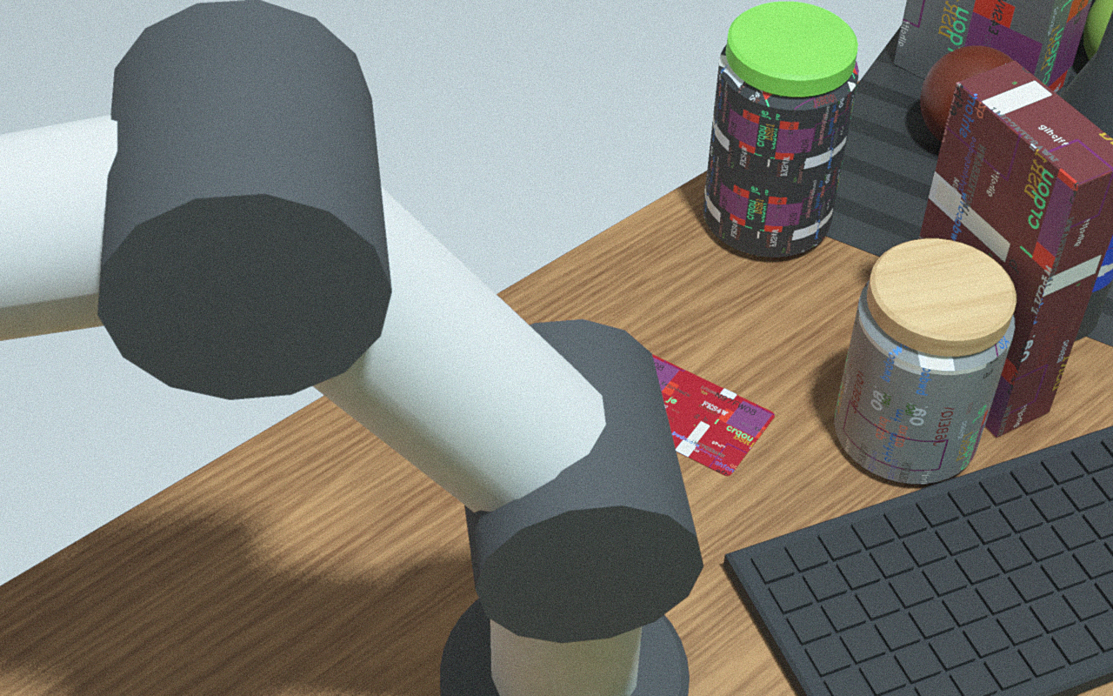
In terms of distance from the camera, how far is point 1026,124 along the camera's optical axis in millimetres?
804

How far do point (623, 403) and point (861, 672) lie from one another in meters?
0.230

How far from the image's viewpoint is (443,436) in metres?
0.581

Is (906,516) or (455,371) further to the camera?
(906,516)

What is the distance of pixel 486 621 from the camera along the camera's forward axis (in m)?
0.779

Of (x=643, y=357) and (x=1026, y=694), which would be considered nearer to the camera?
(x=643, y=357)

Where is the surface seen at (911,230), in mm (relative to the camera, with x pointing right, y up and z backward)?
(218, 72, -1021)

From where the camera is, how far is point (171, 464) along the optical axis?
191.2 cm

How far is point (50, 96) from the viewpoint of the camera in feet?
7.766

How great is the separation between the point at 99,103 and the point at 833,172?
1.630 m

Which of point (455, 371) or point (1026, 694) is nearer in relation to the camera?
point (455, 371)

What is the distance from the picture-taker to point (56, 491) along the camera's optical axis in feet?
6.174

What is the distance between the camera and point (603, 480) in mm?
609

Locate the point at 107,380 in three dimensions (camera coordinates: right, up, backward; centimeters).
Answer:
(-53.9, -3.9, -199.8)

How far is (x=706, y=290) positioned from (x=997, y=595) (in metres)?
0.261

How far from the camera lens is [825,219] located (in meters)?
0.992

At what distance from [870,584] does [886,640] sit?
3.5 centimetres
